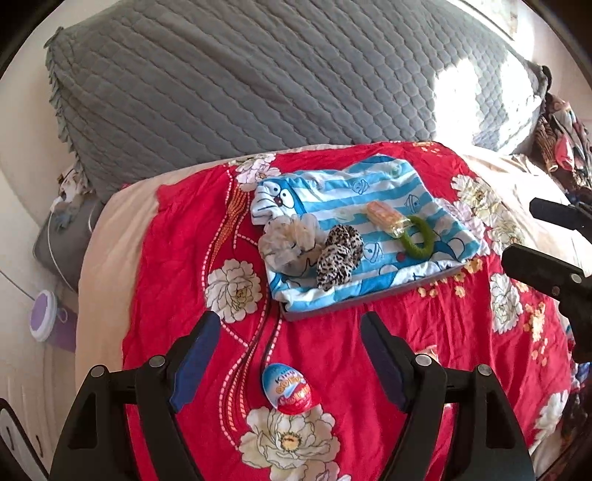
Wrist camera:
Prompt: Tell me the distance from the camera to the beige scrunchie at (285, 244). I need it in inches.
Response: 11.9

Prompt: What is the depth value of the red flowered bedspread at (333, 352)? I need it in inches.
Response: 11.1

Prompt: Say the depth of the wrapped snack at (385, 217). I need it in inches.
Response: 13.6

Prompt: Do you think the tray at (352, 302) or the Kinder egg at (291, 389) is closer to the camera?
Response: Kinder egg

